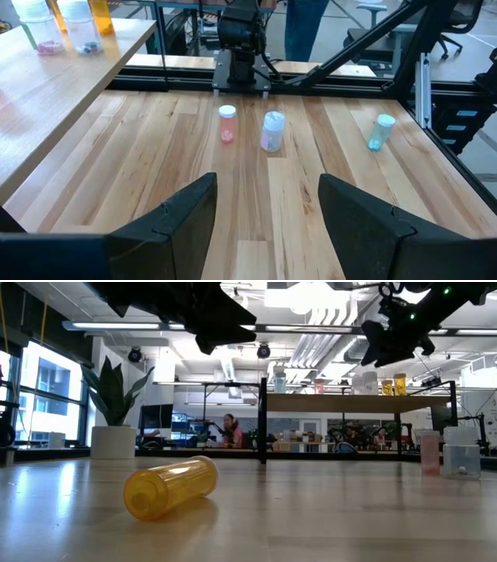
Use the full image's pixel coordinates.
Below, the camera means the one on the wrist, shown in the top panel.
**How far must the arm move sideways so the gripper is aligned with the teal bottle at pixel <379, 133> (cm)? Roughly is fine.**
right 20

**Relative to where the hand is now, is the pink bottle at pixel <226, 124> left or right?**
left

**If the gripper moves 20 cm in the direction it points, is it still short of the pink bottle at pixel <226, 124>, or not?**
Yes

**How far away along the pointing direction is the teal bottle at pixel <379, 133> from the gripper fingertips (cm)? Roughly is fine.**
30

